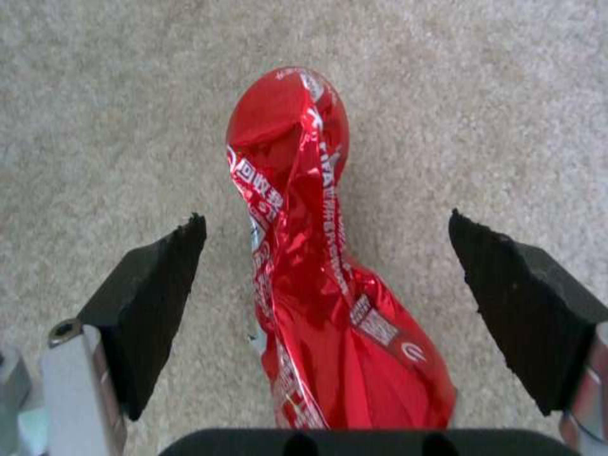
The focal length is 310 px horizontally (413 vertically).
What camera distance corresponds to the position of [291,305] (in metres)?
0.103

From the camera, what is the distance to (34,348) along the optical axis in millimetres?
153

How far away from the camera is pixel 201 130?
16.4cm

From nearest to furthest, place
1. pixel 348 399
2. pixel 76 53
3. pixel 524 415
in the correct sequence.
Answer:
pixel 348 399
pixel 524 415
pixel 76 53

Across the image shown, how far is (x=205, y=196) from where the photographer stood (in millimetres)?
160

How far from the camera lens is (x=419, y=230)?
0.507 ft

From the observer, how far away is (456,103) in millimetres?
162

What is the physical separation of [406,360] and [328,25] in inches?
5.33

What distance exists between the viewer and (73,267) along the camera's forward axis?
0.518 feet

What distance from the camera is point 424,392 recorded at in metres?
0.104

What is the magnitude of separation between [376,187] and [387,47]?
0.059m

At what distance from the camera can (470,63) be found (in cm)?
16.5

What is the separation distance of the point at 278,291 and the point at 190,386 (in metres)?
0.077

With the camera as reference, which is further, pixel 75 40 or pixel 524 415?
pixel 75 40

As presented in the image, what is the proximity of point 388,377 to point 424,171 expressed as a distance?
0.086 meters

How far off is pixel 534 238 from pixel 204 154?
0.560ft

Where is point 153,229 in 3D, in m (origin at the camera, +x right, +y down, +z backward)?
(-0.078, 0.001, -0.159)

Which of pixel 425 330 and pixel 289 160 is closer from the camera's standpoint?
pixel 289 160

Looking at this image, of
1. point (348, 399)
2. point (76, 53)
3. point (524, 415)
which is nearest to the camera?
point (348, 399)

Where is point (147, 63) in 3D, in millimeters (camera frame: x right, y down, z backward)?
(-87, -68, -170)

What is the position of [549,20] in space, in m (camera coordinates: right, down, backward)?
(0.132, -0.084, -0.166)

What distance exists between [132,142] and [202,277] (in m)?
0.068

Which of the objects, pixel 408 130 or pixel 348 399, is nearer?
pixel 348 399
